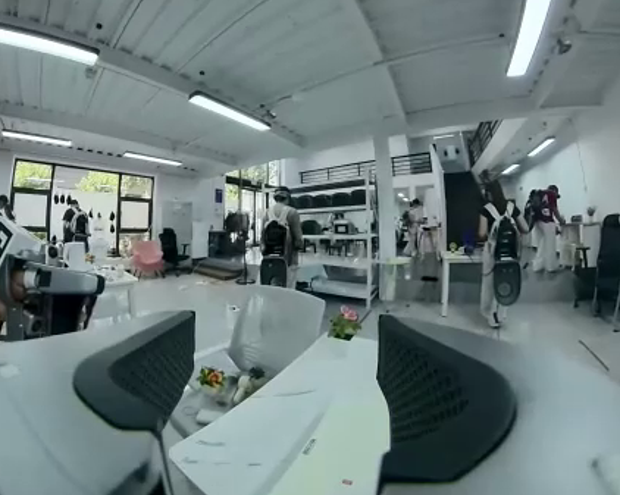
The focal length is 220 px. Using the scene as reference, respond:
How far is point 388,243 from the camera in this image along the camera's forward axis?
3.418m

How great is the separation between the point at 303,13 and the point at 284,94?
1291mm

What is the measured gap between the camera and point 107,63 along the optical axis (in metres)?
1.093

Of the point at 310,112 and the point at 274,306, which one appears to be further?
the point at 310,112

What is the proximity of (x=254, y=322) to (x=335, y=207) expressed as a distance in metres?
2.632

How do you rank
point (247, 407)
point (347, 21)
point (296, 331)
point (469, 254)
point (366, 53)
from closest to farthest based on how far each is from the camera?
point (247, 407) → point (296, 331) → point (347, 21) → point (366, 53) → point (469, 254)

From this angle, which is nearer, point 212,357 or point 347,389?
point 347,389

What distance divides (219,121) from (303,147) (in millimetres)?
1647

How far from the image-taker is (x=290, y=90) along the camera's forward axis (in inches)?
92.84

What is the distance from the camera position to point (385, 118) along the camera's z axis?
3.192m

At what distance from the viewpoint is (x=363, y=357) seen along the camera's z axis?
72.9 cm

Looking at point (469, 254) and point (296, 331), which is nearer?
point (296, 331)

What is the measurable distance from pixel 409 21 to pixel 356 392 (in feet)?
8.278

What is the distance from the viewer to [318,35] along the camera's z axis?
147.6 cm

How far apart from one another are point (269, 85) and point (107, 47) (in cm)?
186.8

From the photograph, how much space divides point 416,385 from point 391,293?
3.619 metres

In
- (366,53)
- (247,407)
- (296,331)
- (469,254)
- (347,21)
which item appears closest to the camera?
(247,407)

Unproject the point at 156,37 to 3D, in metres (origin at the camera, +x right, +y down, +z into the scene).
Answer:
(-1.354, -1.868, 1.146)

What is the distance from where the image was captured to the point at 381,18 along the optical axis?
1.261 m

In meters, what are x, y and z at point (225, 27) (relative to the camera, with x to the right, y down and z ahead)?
(-0.679, -1.879, 1.240)

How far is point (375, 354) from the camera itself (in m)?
0.747

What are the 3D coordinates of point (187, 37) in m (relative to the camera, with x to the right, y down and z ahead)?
(-1.070, -1.875, 1.253)

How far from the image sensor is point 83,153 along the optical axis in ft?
10.576
